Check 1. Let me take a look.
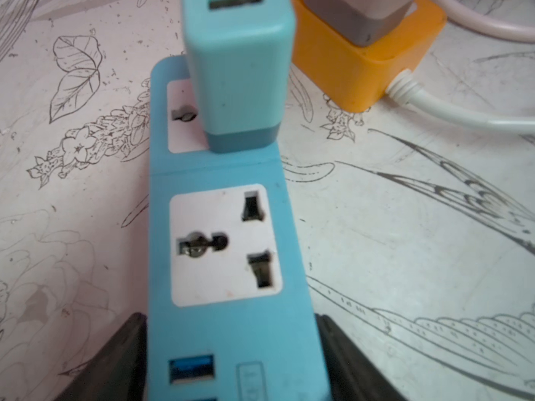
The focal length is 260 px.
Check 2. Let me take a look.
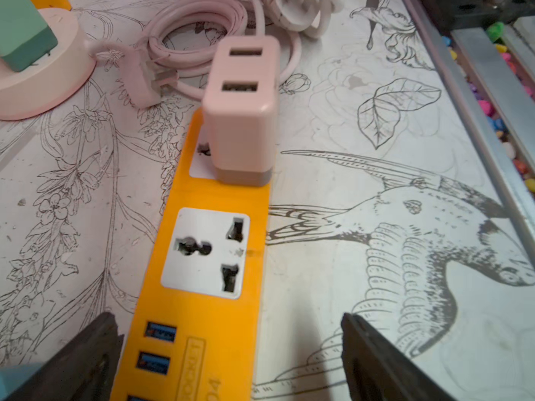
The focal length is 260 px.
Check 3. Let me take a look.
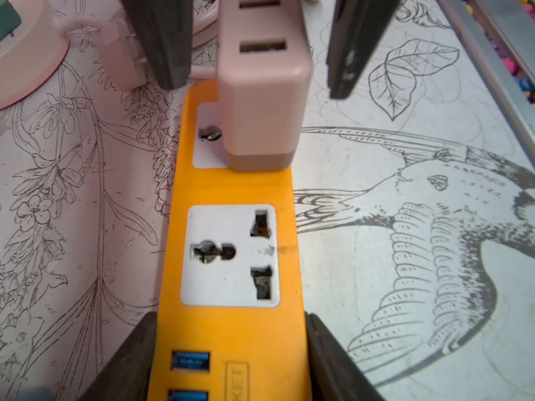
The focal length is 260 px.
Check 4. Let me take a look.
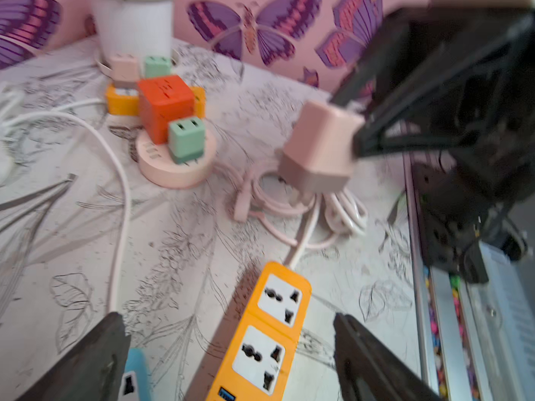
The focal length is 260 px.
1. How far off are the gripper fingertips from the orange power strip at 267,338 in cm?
approx. 13.0 centimeters
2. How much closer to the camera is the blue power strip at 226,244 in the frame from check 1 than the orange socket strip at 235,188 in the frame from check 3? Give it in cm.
2.6 centimeters
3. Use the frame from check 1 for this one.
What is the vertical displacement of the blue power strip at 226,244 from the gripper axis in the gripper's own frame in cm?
up by 3.9 centimeters
